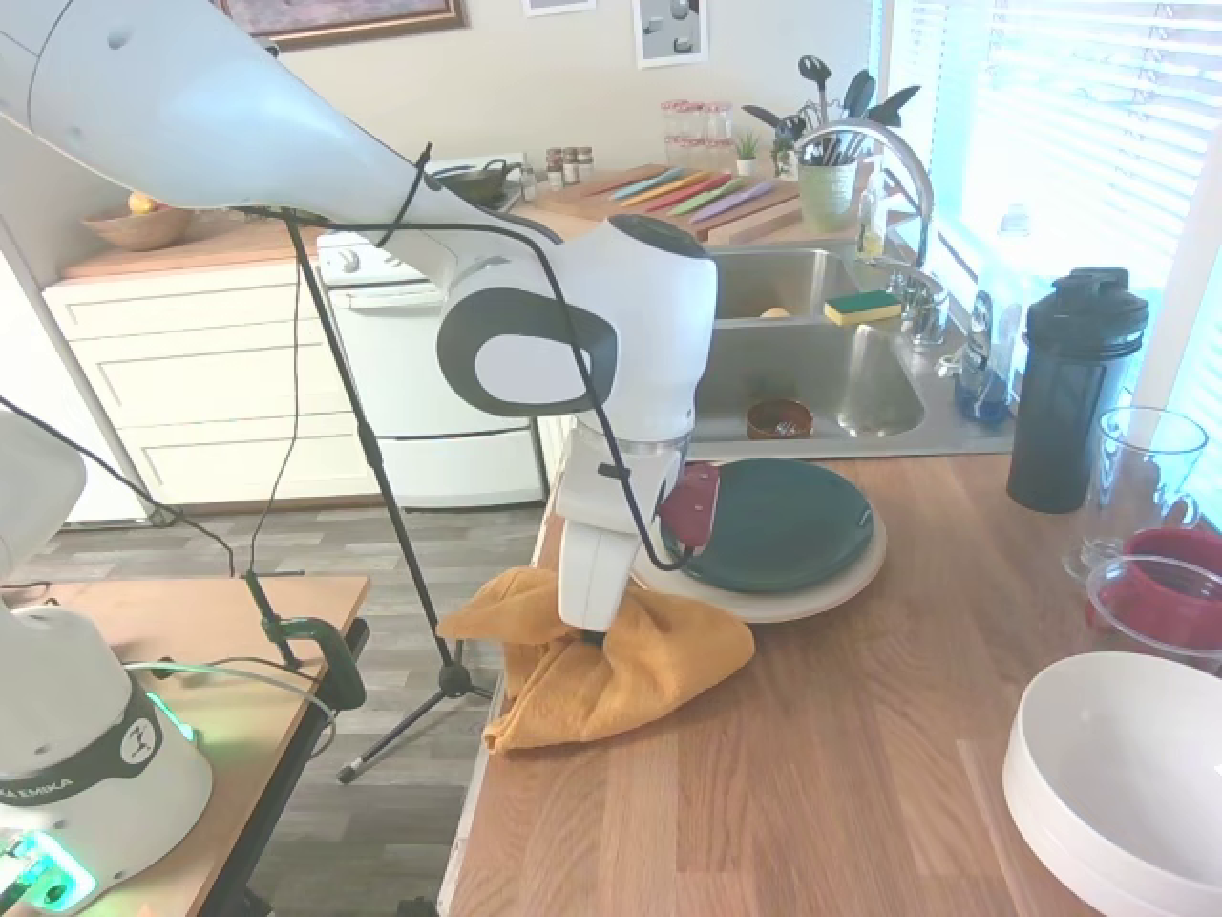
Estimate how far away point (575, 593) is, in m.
0.492
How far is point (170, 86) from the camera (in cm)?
35.1
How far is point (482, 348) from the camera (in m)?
0.436
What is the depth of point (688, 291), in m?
0.446
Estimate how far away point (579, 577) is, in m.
0.486
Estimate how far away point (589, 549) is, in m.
0.481
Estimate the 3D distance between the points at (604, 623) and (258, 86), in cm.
37.0
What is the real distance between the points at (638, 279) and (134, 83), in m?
0.266
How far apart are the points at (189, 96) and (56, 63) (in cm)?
5.3
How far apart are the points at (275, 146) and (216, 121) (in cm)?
4.1
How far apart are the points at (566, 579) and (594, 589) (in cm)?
2.0
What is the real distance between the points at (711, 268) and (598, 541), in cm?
18.7
